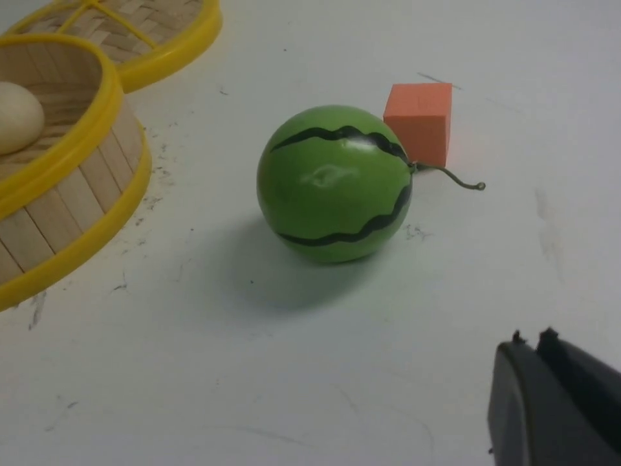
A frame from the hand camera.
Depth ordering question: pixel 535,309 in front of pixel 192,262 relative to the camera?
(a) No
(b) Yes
(b)
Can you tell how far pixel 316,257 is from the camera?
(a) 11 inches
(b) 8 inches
(a)
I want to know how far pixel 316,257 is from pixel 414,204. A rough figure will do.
3 inches
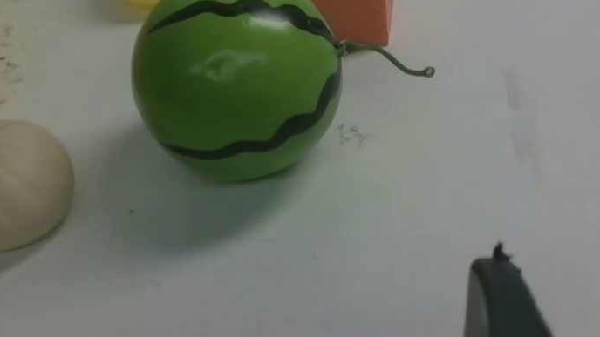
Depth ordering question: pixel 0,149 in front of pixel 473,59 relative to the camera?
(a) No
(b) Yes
(b)
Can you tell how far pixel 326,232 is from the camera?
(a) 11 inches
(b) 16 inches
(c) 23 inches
(a)
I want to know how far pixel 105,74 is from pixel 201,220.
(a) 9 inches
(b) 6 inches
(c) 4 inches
(c)
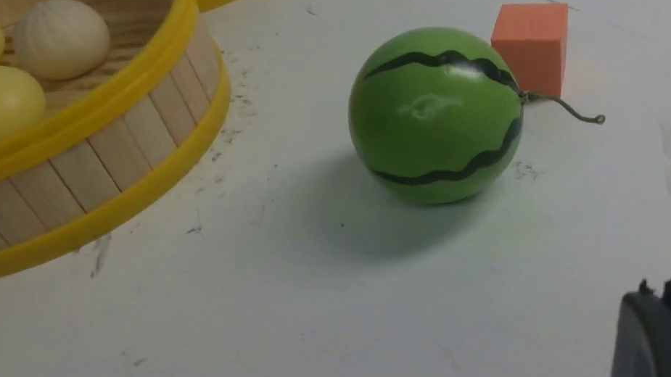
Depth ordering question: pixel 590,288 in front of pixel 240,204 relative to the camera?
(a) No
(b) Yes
(b)
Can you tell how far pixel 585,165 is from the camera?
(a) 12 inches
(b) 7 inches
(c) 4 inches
(a)
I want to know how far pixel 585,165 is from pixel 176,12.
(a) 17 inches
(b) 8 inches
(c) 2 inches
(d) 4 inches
(b)
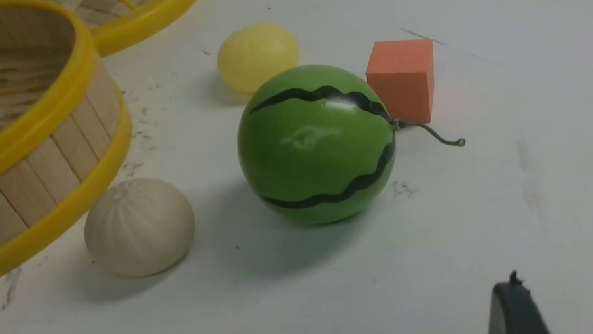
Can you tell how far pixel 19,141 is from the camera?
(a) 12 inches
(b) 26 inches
(a)
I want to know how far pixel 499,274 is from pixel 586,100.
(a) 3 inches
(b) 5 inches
(b)
